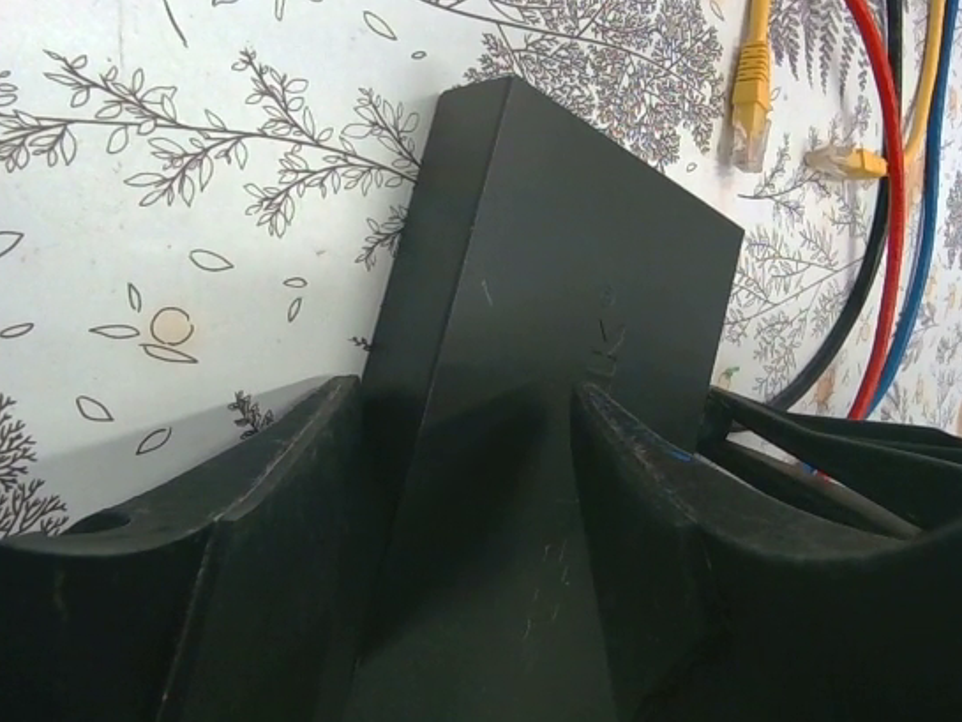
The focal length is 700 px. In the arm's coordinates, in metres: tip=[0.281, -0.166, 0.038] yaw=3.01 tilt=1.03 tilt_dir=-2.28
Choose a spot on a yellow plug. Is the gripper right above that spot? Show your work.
Yellow plug: pixel (754, 67)
Where the gripper would land: (465, 397)
Gap right in the picture ≈ 0.137 m
Gap up in the picture ≈ 0.096 m
Picture right, in the arm's axes = (cos(yaw), sin(yaw)) = (cos(3.01), sin(3.01)) = (-0.991, 0.131)
Picture up, in the arm's axes = (-sin(yaw), cos(yaw)) = (-0.131, -0.991)
Move = gap right × picture right + gap up × picture up = 0.137 × (-0.991, 0.131) + 0.096 × (-0.131, -0.991) = (-0.148, -0.077) m
Goal = tip + move = (0.281, -0.166) + (-0.148, -0.077) = (0.133, -0.243) m
Length of the move = √((-0.148)² + (-0.077)²) = 0.167 m
Lined up (within 0.02 m)? 0.167 ≥ 0.02, so no
